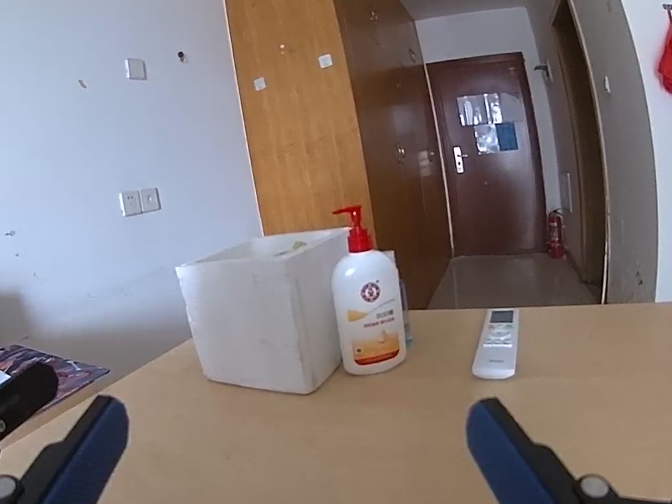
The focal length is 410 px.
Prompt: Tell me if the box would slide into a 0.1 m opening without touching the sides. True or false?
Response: False.

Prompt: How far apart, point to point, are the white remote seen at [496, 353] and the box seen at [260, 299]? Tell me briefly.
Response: Straight line: 0.275 m.

